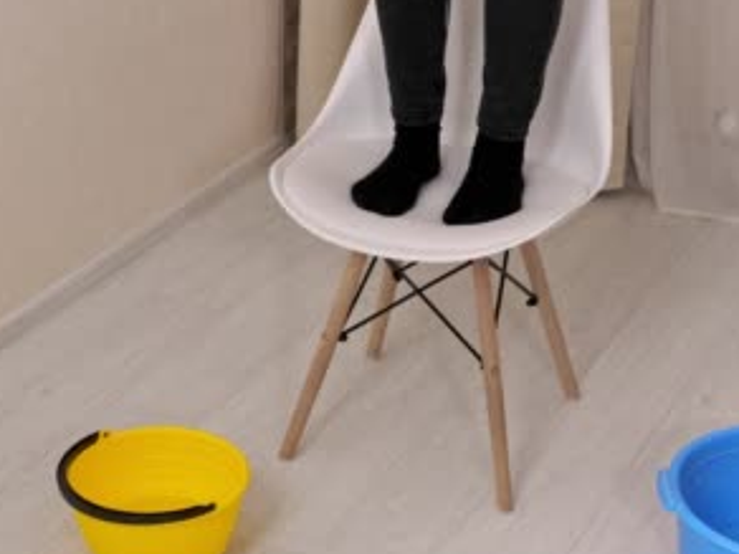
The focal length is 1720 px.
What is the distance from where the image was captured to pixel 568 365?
242cm

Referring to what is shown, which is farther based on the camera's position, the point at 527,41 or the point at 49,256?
the point at 49,256

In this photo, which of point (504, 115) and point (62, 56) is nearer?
point (504, 115)

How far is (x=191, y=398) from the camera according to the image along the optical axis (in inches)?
96.0

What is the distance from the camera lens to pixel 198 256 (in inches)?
112

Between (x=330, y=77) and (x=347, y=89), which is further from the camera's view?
(x=330, y=77)

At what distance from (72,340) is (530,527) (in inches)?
31.2

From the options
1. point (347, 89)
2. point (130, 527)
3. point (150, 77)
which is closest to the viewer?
point (130, 527)

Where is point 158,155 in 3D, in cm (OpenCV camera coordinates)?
(-35, -20, 287)

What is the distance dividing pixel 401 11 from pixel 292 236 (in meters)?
0.81

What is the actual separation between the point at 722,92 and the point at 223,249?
901 mm

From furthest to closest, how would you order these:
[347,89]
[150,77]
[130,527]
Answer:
1. [150,77]
2. [347,89]
3. [130,527]

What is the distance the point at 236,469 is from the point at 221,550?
3.9 inches

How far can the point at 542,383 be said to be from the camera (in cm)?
250

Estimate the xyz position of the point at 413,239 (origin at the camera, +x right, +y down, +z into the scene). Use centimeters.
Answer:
(5, -4, 203)

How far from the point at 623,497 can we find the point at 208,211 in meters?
1.06

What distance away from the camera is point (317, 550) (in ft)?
6.97

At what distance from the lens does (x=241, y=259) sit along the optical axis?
2844mm

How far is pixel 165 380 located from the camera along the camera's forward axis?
97.5 inches

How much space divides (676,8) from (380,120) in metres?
0.84

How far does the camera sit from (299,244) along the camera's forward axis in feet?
9.54

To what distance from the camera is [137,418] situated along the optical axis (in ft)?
7.83

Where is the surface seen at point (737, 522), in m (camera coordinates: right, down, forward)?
(0.46, 0.31, 2.15)
